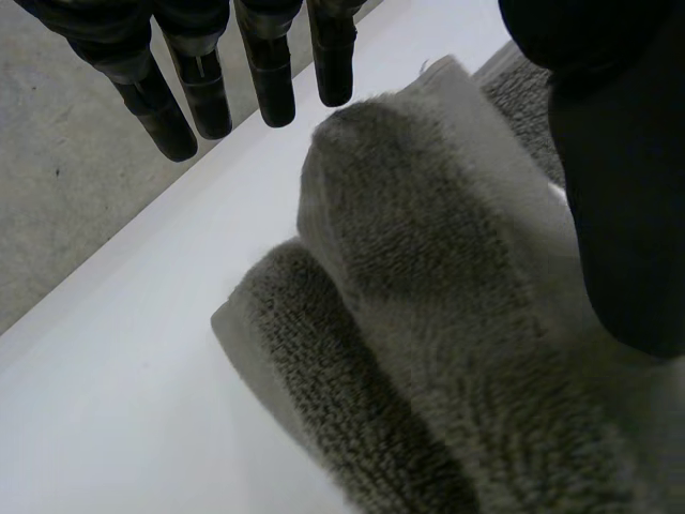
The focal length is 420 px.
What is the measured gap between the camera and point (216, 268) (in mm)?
298

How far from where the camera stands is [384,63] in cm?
48.8

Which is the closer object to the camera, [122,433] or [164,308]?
[122,433]

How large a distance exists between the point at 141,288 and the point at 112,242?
0.23 meters

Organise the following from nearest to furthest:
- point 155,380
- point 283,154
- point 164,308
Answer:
point 155,380 → point 164,308 → point 283,154

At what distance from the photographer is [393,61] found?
0.48 meters

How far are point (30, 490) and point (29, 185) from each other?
1.339ft

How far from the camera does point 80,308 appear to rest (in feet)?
1.33

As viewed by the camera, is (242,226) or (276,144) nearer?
(242,226)

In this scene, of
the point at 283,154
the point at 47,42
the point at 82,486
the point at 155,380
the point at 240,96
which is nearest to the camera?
the point at 82,486

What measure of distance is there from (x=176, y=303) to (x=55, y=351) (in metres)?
0.15

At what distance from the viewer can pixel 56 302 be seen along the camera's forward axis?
0.48 metres

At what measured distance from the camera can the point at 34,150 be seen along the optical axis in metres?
0.50

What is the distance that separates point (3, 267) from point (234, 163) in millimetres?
320

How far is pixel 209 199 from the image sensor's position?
1.391 ft

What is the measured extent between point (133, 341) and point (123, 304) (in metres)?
0.07

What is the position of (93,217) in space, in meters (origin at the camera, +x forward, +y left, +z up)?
(0.549, 0.329, 0.056)

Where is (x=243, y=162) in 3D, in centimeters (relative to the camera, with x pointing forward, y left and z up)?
(45.3, 10.8, 10.6)

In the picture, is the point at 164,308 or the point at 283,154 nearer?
the point at 164,308

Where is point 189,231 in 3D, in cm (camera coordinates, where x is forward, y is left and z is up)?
(38.5, 14.1, 2.6)

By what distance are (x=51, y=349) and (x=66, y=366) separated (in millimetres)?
65

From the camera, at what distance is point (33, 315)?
0.49 m

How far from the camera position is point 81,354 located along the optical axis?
32.2 centimetres
